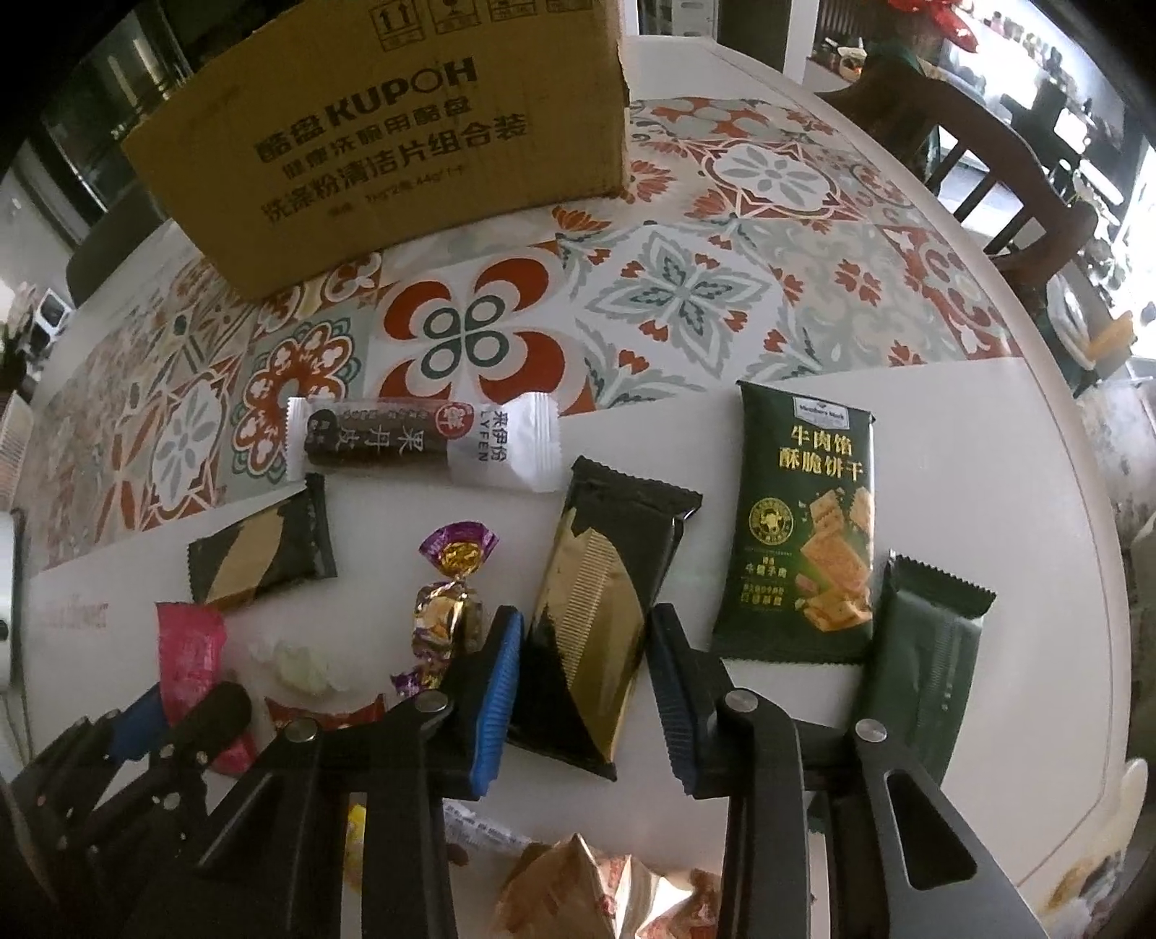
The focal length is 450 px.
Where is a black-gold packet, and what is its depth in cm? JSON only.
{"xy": [620, 529], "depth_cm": 11.9}
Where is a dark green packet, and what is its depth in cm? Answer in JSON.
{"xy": [929, 620], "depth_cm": 10.6}
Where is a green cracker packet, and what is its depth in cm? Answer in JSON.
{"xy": [796, 598], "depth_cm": 11.4}
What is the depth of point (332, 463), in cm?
14.2
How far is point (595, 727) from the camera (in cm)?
10.3
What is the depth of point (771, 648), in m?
0.115
